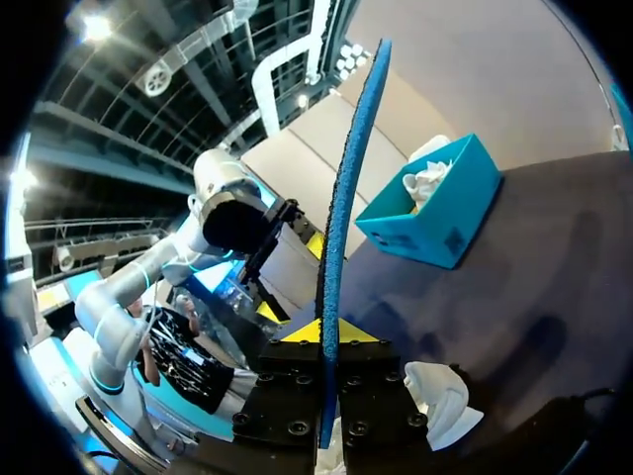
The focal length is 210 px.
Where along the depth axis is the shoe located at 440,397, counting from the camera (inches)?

About 5.0 inches.

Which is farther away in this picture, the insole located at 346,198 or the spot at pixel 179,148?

The spot at pixel 179,148, by depth.

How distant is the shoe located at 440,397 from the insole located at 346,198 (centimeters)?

Roughly 18.4 centimeters.

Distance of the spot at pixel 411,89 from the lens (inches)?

It's about 51.6 inches away.

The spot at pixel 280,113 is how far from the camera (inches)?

I'd estimate 201.3 inches.

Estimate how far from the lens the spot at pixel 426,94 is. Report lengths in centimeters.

Somewhere near 122.7 centimeters.

